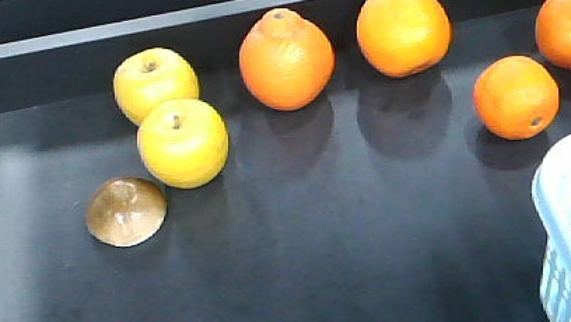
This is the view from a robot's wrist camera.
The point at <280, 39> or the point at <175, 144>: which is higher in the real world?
The point at <280, 39>
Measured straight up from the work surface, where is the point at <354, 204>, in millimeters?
Around 0 millimetres
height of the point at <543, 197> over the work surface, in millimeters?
Around 153 millimetres
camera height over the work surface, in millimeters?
Around 495 millimetres
